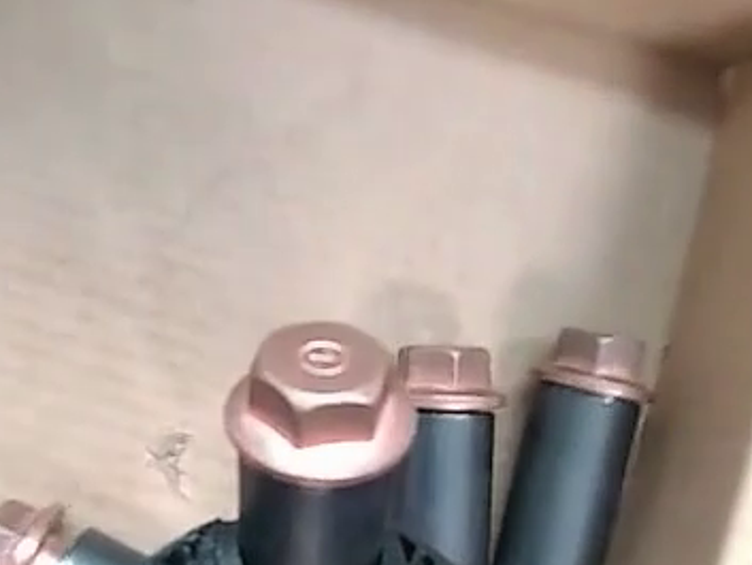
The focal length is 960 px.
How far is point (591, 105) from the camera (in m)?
0.17
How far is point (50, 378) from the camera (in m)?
0.17
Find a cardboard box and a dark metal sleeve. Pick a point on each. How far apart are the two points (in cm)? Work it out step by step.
Cardboard box: at (11, 158), depth ~ 16.6 cm
Dark metal sleeve: at (580, 436), depth ~ 15.5 cm
Difference in the image plane ~ 10.6 cm
Depth difference = 16.6 - 15.5 = 1.1 cm
Straight-line distance = sqrt(difference in the image plane**2 + depth difference**2) = sqrt(10.6**2 + 1.1**2) = 10.7 cm
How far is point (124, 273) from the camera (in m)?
0.17
